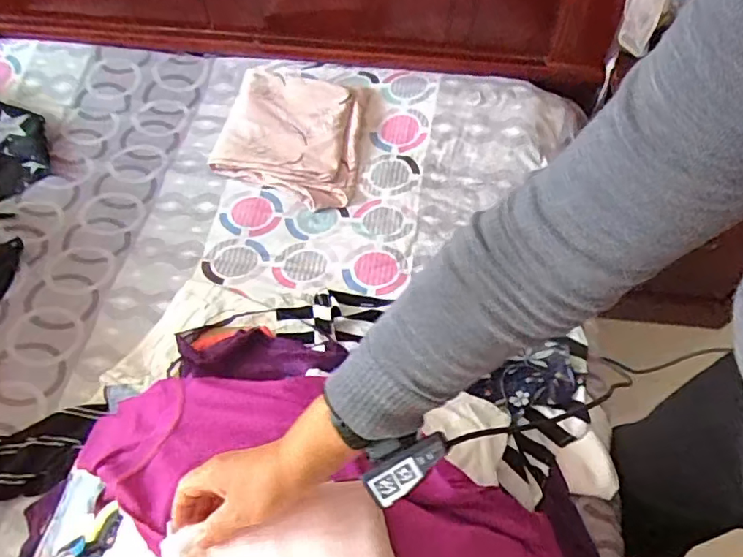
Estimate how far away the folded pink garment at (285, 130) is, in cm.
99.8
